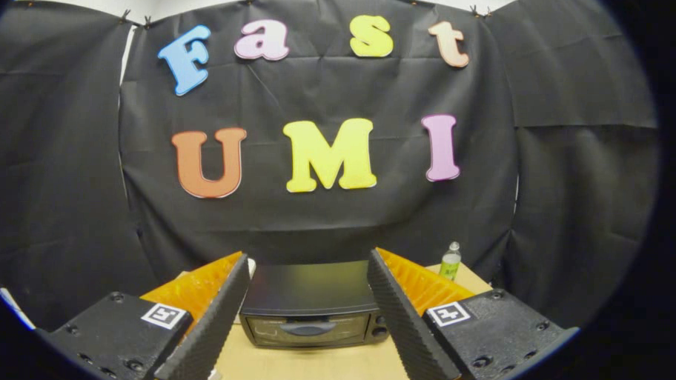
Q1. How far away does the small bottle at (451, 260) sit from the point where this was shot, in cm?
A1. 64.3 cm.

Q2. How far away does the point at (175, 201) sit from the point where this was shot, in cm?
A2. 78.8 cm.

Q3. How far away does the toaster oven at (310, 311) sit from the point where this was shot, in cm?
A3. 42.5 cm.

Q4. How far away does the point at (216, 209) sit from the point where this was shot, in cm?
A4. 83.1 cm.

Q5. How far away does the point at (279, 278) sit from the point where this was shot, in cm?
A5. 55.2 cm.

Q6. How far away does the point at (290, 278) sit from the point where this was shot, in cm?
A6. 55.2 cm.

